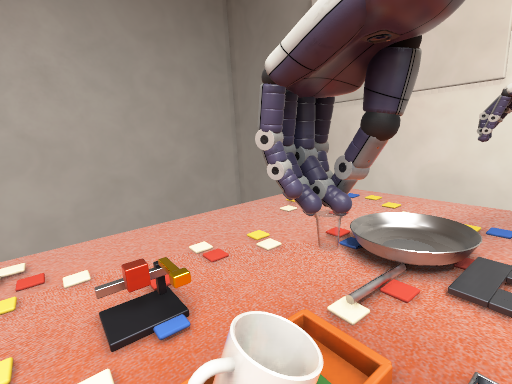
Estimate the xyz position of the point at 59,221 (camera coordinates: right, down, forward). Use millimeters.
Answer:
(-1711, 257, 2405)

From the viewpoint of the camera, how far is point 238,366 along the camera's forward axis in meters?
0.23

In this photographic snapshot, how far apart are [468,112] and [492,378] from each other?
149.7 cm

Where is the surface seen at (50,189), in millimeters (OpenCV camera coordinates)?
(-1739, -21, 2337)

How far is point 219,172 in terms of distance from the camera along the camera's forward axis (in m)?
3.31

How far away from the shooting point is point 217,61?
3105 millimetres

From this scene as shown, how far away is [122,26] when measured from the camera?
249.9 centimetres

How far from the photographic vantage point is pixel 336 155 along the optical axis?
2.09m

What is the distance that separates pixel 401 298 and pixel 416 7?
1.533 feet

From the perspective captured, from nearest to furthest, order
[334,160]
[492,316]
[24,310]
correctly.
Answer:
[492,316], [24,310], [334,160]

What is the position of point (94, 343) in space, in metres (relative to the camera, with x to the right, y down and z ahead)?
(-0.241, 0.226, 0.412)

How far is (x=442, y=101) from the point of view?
1492 millimetres

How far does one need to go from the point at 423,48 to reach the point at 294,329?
1.76 meters

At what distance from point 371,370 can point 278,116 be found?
318mm

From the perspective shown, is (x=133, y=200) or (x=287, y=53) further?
(x=133, y=200)

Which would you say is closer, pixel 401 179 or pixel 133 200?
pixel 401 179

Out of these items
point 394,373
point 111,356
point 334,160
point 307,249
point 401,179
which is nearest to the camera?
point 394,373

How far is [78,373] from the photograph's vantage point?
1.182ft

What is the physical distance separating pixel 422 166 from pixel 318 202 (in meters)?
1.73

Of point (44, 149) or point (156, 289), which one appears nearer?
point (156, 289)

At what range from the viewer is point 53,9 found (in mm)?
2195

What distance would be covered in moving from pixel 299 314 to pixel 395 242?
0.40 metres

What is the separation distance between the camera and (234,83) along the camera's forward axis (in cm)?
322.1
